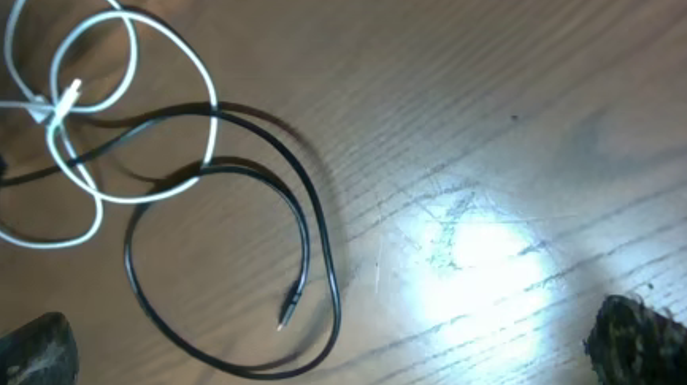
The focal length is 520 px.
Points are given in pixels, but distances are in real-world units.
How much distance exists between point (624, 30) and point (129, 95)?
0.908 ft

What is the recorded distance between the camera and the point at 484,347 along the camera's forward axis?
0.329 meters

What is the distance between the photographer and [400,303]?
329 mm

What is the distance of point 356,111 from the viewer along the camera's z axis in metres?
0.290

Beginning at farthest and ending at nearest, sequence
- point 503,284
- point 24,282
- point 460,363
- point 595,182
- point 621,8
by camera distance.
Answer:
point 24,282 > point 460,363 > point 503,284 > point 595,182 > point 621,8

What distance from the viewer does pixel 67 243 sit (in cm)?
35.9

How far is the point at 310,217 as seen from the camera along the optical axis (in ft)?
1.047

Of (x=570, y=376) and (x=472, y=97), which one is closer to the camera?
(x=472, y=97)

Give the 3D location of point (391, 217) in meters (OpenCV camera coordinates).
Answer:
(0.028, 0.015, 0.309)

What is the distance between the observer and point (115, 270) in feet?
1.186

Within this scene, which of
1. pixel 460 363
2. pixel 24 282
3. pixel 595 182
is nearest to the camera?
pixel 595 182

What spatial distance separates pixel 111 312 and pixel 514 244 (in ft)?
0.939

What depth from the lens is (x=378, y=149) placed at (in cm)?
29.6

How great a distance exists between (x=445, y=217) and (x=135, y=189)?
20.0cm

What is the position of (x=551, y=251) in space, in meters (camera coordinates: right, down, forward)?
(0.117, 0.033, 0.299)

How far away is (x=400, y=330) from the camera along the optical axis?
33.6cm

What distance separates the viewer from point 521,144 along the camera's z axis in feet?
0.920

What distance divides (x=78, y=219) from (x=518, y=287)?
0.294 meters

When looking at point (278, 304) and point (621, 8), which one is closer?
point (621, 8)

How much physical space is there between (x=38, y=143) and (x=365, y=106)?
0.224 meters

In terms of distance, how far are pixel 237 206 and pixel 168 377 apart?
15.9 cm

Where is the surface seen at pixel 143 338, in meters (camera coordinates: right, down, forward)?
(-0.149, 0.108, 0.380)

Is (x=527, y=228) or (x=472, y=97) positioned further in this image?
(x=527, y=228)
